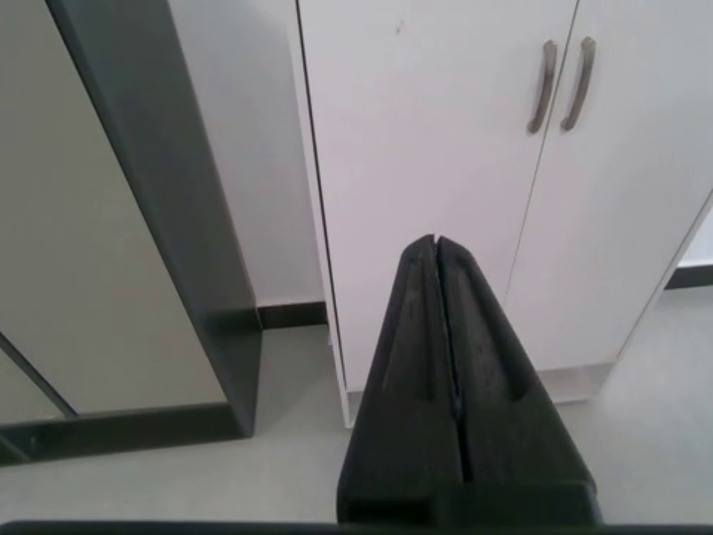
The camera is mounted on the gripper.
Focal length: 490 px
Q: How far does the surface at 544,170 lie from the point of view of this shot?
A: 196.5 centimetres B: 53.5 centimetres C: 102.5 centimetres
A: B
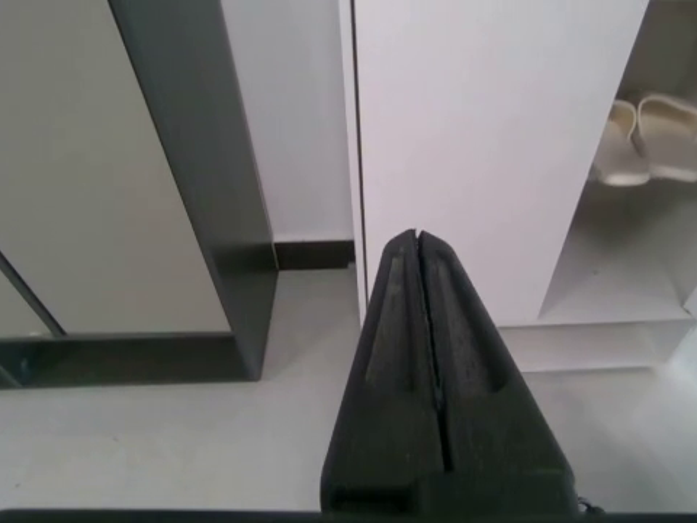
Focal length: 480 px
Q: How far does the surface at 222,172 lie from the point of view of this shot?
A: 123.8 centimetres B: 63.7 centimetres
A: B
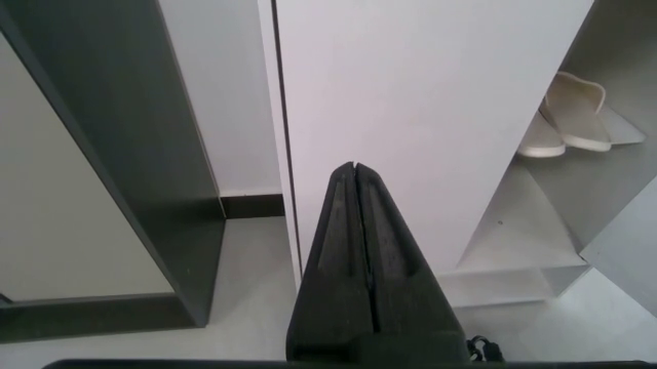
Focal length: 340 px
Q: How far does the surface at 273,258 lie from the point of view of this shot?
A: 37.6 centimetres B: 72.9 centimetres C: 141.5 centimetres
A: B
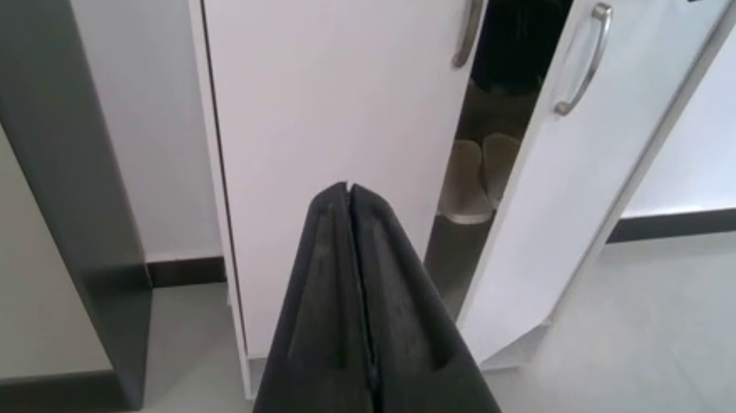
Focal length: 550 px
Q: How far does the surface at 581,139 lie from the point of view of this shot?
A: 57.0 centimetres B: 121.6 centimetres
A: A
